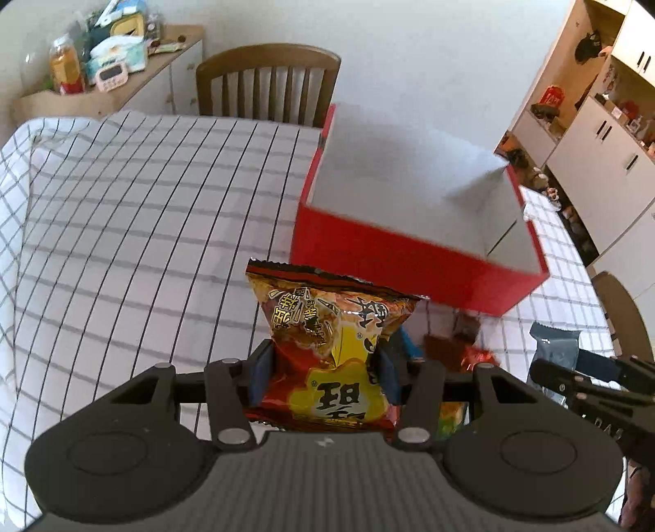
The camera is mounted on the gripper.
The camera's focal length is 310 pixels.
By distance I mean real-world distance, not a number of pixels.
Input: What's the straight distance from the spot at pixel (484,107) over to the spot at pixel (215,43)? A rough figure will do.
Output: Around 1.06 m, point to point.
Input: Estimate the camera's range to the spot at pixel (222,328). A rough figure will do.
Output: Roughly 0.29 m.
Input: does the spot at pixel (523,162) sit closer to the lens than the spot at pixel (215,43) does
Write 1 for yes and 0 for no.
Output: 0
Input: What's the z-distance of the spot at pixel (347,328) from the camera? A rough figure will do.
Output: It's 0.13 m away.
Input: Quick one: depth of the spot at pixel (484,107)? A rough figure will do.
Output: About 0.99 m from the camera.
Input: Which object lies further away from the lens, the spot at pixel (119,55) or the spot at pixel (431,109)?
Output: That's the spot at pixel (431,109).
